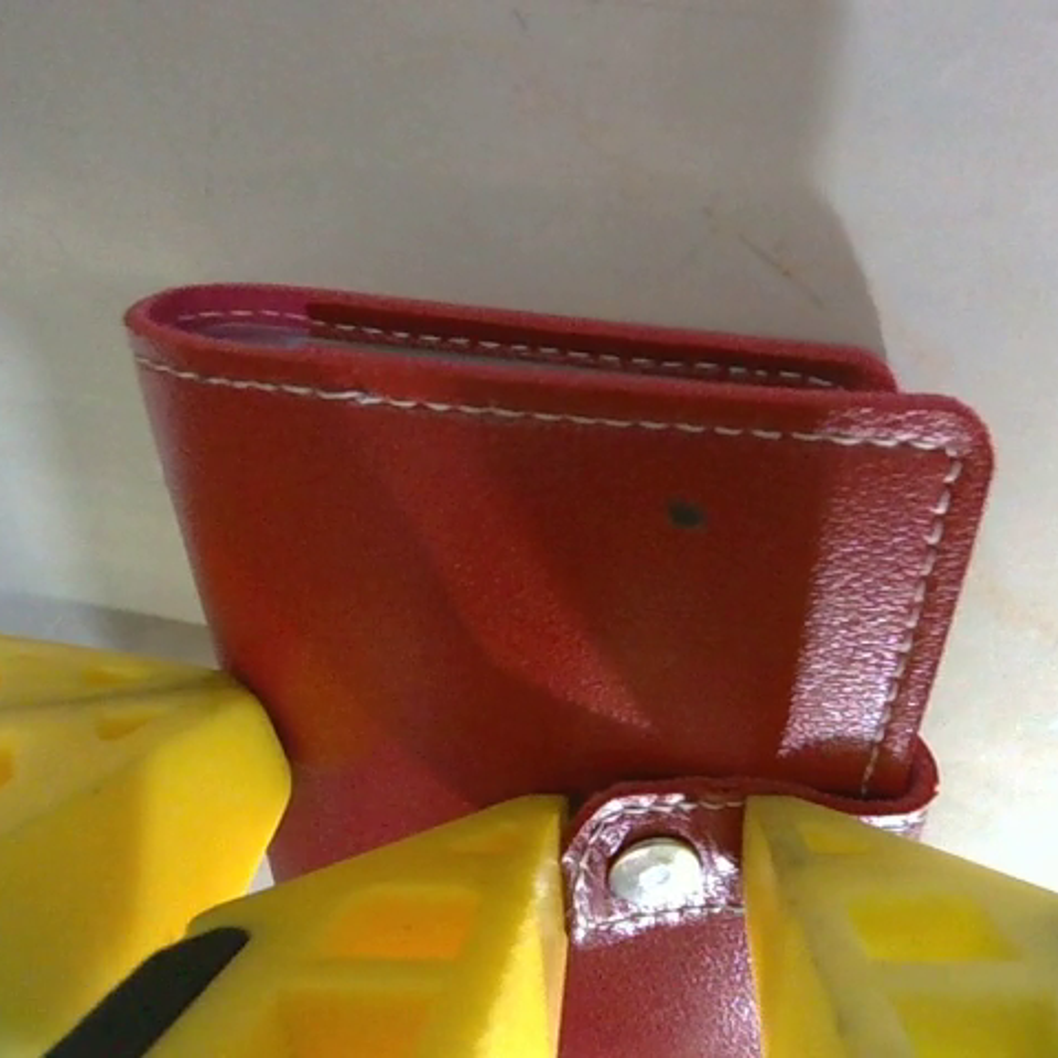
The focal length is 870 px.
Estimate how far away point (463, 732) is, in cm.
8.7
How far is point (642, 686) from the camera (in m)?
0.08
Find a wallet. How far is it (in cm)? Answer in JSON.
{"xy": [633, 571], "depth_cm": 7.6}
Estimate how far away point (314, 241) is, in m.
0.08
